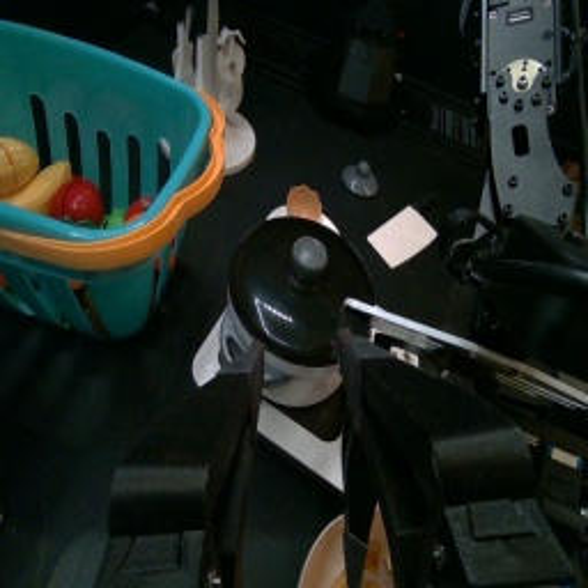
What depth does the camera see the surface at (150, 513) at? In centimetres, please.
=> 6.9 cm
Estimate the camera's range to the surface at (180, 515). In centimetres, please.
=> 6.9 cm
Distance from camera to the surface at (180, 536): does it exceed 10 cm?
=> no
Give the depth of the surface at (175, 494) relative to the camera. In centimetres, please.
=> 6.9 cm
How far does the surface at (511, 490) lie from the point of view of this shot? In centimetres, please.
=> 7.2 cm
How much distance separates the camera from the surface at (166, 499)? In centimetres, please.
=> 6.9 cm
